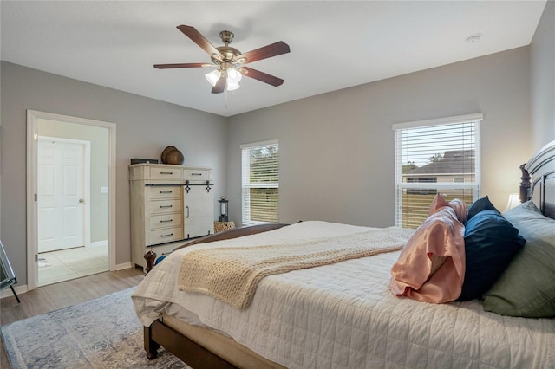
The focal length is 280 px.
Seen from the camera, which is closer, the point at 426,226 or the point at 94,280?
the point at 426,226

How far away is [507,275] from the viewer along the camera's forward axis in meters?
0.98

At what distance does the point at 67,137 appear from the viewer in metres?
5.10

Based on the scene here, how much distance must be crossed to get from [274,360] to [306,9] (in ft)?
7.72

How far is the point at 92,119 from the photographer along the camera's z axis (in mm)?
3701

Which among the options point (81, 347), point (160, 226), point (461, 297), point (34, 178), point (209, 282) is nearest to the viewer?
point (461, 297)

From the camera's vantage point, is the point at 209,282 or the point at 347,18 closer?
the point at 209,282

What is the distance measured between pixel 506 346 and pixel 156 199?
153 inches

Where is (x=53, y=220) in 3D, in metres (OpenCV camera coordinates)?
(-4.02, 0.65, 5.04)

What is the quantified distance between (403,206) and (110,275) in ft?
12.9

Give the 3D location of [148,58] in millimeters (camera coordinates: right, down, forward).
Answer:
(-1373, -1345, 2990)

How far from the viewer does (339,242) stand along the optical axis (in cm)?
211

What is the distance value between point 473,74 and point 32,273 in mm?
5430

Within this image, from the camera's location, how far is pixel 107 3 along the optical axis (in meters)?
2.10

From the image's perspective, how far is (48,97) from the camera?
132 inches

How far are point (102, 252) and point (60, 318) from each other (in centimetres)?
273

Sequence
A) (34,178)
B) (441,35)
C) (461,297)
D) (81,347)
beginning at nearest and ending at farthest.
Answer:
1. (461,297)
2. (81,347)
3. (441,35)
4. (34,178)

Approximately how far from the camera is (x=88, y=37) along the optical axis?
2.56 metres

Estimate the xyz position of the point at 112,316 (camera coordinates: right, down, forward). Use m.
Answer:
(-1.51, 1.21, 2.56)

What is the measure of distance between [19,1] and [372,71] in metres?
3.30

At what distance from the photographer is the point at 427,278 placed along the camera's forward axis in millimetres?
1080

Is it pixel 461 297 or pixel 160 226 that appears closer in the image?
pixel 461 297

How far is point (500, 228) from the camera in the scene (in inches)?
41.0
